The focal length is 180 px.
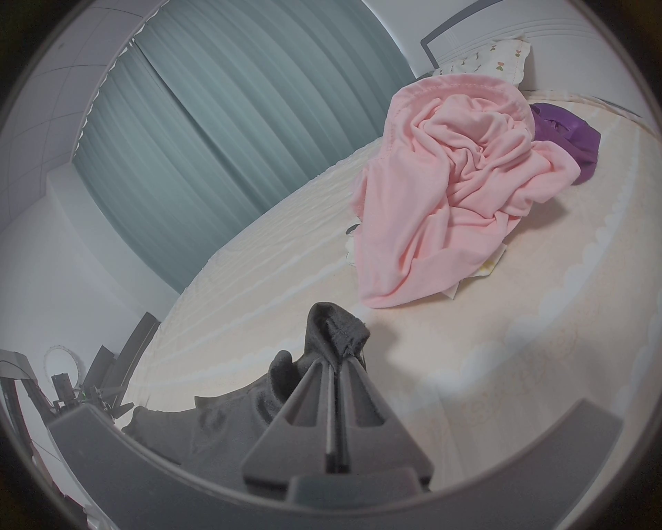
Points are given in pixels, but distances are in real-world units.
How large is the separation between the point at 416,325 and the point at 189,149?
1797 mm

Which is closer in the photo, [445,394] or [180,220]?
[445,394]

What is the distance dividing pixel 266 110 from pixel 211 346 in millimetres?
1449

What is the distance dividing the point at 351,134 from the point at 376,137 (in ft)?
0.644

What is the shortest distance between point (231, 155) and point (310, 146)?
61.7 centimetres

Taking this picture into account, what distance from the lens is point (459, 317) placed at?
9.3cm

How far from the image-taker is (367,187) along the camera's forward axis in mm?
147

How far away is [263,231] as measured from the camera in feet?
2.159

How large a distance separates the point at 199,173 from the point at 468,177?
1.742 meters

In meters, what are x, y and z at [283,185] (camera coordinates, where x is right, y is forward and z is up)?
(-0.369, 1.296, 0.620)

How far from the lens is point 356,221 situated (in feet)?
0.847

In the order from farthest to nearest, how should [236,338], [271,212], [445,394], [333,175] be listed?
[271,212]
[333,175]
[236,338]
[445,394]

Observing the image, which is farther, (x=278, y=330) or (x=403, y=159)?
(x=278, y=330)

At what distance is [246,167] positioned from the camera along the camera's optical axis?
1194 millimetres

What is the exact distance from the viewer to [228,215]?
140.0 cm

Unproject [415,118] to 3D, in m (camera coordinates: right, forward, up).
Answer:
(0.075, 0.122, 0.130)

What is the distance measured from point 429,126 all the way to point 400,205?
0.250ft

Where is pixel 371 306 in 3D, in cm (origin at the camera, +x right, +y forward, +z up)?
(3.0, 13.2, -3.1)

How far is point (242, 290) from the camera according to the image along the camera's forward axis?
32.6cm

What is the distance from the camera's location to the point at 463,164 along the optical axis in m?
0.101

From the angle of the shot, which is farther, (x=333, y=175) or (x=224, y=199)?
(x=224, y=199)

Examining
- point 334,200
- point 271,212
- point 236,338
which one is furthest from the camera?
point 271,212

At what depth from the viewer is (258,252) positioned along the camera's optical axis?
0.460 meters
